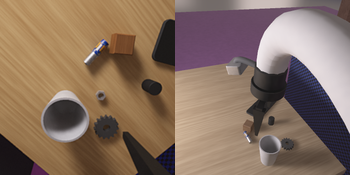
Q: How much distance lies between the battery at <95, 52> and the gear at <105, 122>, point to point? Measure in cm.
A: 13.1
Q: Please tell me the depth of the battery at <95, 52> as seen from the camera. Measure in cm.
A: 29.5
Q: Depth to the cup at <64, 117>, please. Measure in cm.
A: 31.1
